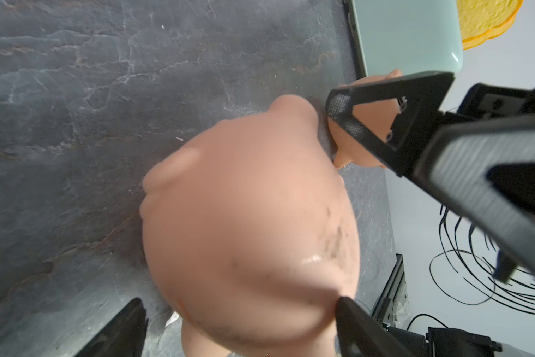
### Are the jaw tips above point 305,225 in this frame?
No.

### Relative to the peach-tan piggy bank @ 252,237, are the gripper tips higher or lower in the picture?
In the picture, the gripper tips appear lower than the peach-tan piggy bank @ 252,237.

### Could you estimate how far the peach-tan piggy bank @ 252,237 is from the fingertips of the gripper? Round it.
3 cm in a straight line.

